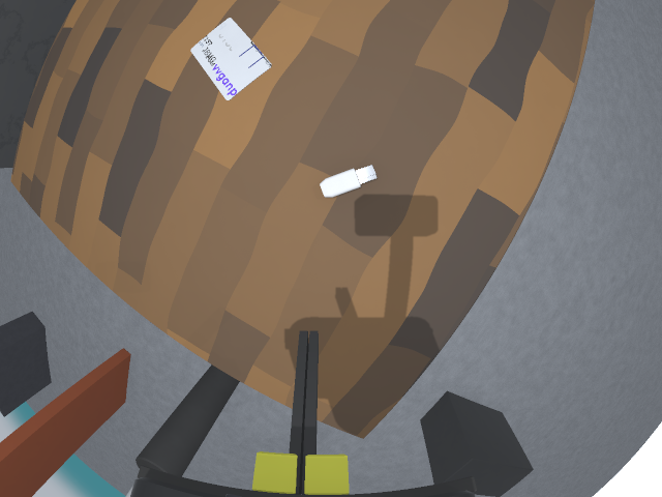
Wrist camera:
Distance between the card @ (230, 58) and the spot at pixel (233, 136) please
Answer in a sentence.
I'd say 8.2 centimetres.
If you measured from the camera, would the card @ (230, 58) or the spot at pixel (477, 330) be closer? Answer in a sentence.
The card @ (230, 58) is nearer the lens.
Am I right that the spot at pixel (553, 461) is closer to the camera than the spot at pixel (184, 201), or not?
No
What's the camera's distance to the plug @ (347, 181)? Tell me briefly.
Roughly 22.7 centimetres from the viewpoint.
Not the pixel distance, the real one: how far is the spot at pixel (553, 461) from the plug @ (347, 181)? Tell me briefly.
Roughly 270.3 centimetres.
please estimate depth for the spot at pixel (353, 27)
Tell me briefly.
About 21.0 centimetres.
